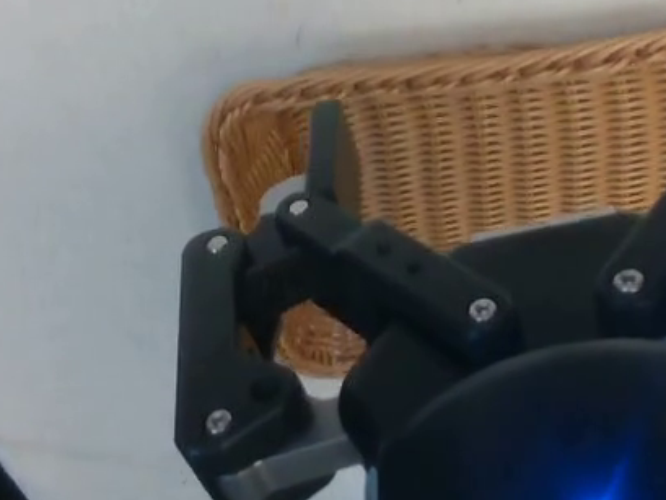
Pixel (65,297) or pixel (355,122), which one's closer? pixel (355,122)
the depth at pixel (30,157)? approximately 559 mm
depth of pixel (487,105) approximately 503 mm
Does pixel (225,222) appear closer to the camera than pixel (116,443) in this picture? (Y/N) Y
Tell me the distance from the viewpoint to pixel (30,90). approximately 530 mm
I want to know how far pixel (487,105) is from pixel (65,297). approximately 294 mm
